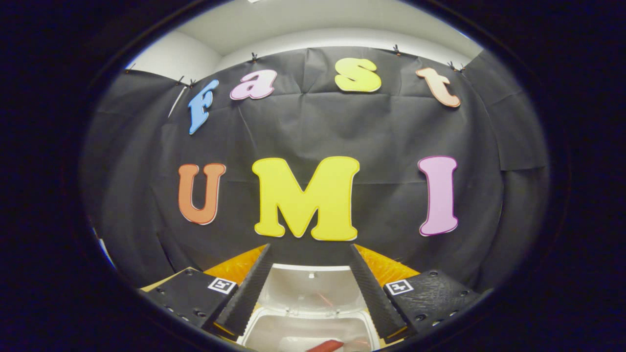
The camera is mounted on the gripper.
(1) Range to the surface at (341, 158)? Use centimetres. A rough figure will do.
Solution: 47 centimeters
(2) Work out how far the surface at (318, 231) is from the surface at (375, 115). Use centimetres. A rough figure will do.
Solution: 49 centimeters
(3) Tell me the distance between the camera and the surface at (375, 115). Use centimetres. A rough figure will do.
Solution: 47 centimeters
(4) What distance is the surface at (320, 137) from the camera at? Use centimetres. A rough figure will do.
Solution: 49 centimeters
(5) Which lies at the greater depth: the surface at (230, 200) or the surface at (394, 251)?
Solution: The surface at (230, 200)
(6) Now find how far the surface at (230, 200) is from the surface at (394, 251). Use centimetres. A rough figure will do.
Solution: 61 centimeters
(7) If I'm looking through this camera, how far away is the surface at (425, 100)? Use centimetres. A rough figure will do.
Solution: 42 centimeters
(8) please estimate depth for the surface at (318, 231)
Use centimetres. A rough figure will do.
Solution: 47 centimeters
